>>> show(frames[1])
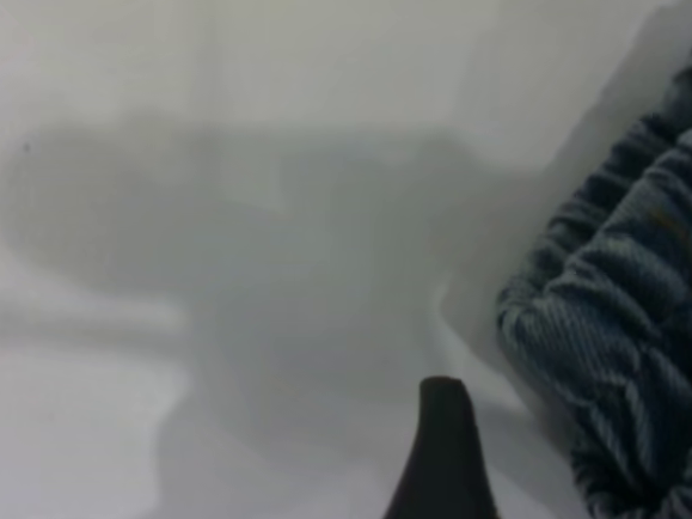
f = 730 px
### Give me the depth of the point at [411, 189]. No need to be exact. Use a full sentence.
The point at [411, 189] has a depth from the camera of 13 cm.

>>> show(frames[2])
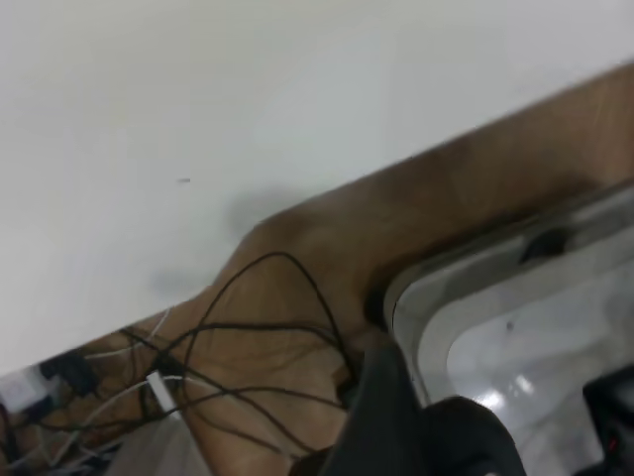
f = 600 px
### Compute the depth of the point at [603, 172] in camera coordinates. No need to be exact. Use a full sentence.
In this image, the depth of the point at [603, 172] is roughly 47 cm.

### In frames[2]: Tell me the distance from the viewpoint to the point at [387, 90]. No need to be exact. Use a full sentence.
The camera is separated from the point at [387, 90] by 31 cm.

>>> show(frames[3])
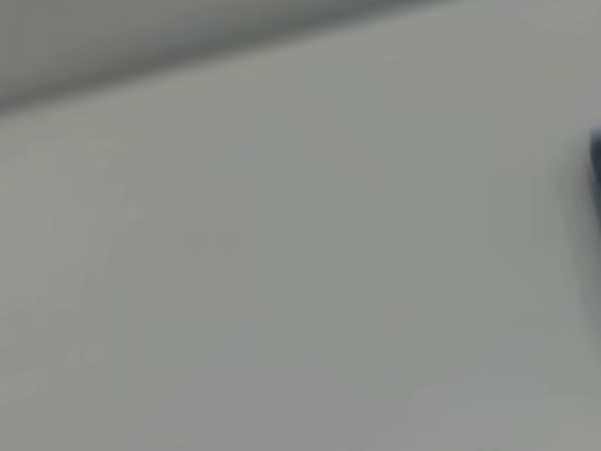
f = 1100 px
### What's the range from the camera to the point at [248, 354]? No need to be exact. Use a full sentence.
Looking through the camera, the point at [248, 354] is about 56 cm away.

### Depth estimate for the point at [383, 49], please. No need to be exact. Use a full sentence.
The point at [383, 49] appears at a camera distance of 67 cm.

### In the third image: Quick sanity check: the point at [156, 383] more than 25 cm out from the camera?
Yes.

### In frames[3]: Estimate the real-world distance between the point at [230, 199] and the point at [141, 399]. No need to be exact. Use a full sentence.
The direct distance between the point at [230, 199] and the point at [141, 399] works out to 13 cm.

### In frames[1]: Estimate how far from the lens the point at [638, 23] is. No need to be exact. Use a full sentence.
The depth of the point at [638, 23] is 16 cm.

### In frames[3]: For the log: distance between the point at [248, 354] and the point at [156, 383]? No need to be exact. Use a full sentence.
Taking depth into account, the point at [248, 354] and the point at [156, 383] are 5 cm apart.

